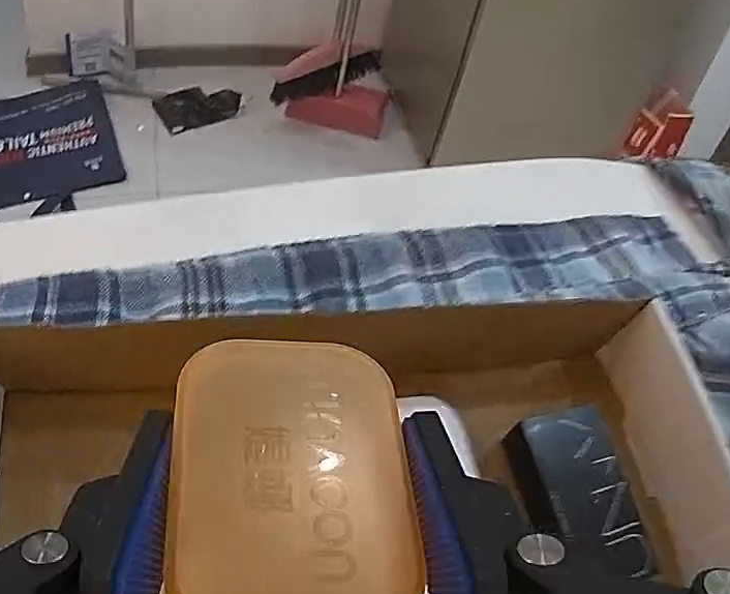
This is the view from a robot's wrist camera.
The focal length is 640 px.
Please tell me the depth of the spot at 139,16 as seen from the camera.
[A] 2.26 m
[B] 1.38 m
[C] 3.68 m
[D] 0.85 m
-> B
Estimate the camera's range to the spot at 470,75.
[A] 1.24 m
[B] 0.70 m
-> A
What's the distance to the spot at 165,206 from the camera position?
[A] 0.27 m
[B] 0.38 m
-> A
In this image, is the spot at 385,115 over 1 m away from the camera?
[A] Yes
[B] No
-> A
What's the distance to the spot at 629,546 from the camera position?
[A] 0.29 m
[B] 0.19 m
-> B
Where along the depth axis is the spot at 558,40, counting from the camera?
[A] 3.37 m
[B] 1.21 m
[C] 2.02 m
-> B
Depth to the spot at 226,141, please.
[A] 0.33 m
[B] 0.68 m
[C] 1.40 m
-> C
I'd like to know the distance between the spot at 226,141 and the spot at 165,206.
[A] 0.60 m
[B] 1.20 m
[C] 2.39 m
-> B
